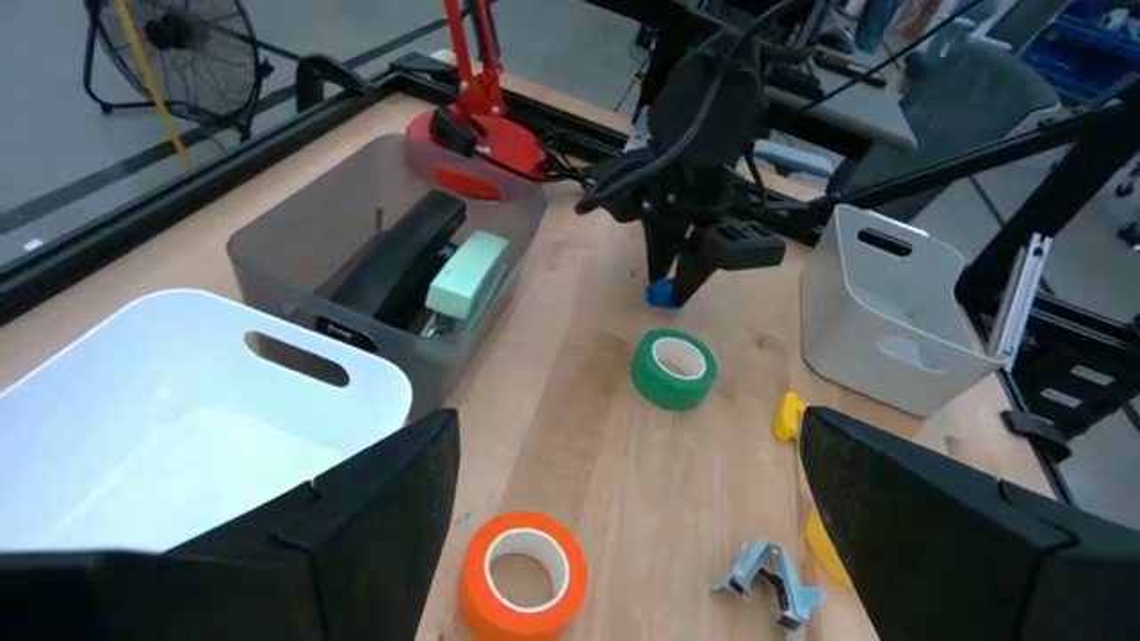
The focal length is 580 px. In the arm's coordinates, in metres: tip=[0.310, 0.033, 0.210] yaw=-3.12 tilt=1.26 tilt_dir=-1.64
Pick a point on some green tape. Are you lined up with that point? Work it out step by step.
Green tape: pixel (674, 364)
Where the gripper would land if it went straight down: below the picture
Offset right in the picture ≈ 0.118 m
Offset up in the picture ≈ 0.248 m
Picture right, in the arm's axes = (cos(yaw), sin(yaw)) = (cos(-3.12), sin(-3.12)) = (-1.000, -0.022)
Picture up, in the arm's axes = (-sin(yaw), cos(yaw)) = (0.022, -1.000)
Move = offset right × picture right + offset up × picture up = 0.118 × (-1.000, -0.022) + 0.248 × (0.022, -1.000) = (-0.113, -0.251) m
New position = tip + move = (0.310, 0.033) + (-0.113, -0.251) = (0.197, -0.218) m
Length of the move = √((-0.113)² + (-0.251)²) = 0.275 m
Lined up (within 0.02 m)? 0.275 ≥ 0.02, so no
